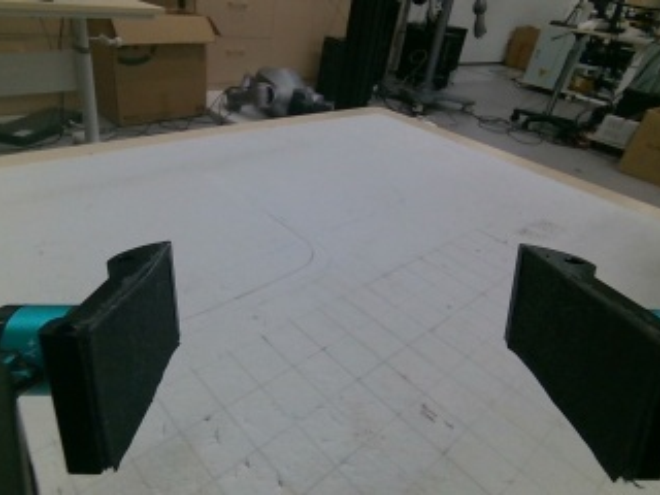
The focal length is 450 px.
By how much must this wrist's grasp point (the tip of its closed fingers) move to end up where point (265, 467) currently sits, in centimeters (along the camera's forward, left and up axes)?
(5.3, 2.6, -7.5)

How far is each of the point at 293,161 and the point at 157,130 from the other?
6.826 ft

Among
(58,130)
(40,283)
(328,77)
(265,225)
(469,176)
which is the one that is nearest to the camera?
(40,283)

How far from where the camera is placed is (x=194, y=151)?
1.365 ft

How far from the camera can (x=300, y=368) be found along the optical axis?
0.211 m

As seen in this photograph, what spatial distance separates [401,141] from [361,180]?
0.148 m

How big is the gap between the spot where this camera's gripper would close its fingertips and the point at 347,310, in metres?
0.143

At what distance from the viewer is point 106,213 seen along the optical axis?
298mm

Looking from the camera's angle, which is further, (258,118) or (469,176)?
(258,118)

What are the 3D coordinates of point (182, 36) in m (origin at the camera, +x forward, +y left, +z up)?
(2.211, 0.747, 1.071)

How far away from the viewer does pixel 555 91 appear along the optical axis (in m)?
3.566

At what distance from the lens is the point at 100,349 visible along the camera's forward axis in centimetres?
6.4

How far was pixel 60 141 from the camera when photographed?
76.51 inches

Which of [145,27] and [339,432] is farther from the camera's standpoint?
[145,27]

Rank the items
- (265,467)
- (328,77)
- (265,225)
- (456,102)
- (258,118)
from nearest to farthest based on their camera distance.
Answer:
(265,467), (265,225), (258,118), (328,77), (456,102)

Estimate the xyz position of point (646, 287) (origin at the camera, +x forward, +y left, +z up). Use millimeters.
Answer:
(334, -225, -29)

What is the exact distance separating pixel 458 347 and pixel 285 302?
0.096 metres

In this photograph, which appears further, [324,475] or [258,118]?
[258,118]

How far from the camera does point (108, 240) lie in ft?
0.892

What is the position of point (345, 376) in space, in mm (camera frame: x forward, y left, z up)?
(212, -7, -61)

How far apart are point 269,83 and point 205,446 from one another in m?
2.592

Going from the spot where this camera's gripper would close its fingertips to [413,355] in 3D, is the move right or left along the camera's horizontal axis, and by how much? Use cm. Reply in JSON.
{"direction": "right", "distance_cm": 4.1}

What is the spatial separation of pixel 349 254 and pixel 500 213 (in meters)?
0.172

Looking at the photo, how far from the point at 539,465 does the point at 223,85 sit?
304.5cm

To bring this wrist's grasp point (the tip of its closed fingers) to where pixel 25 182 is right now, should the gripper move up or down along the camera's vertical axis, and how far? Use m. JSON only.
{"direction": "up", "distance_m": 0.056}

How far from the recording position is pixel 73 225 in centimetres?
27.9

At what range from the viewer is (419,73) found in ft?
12.506
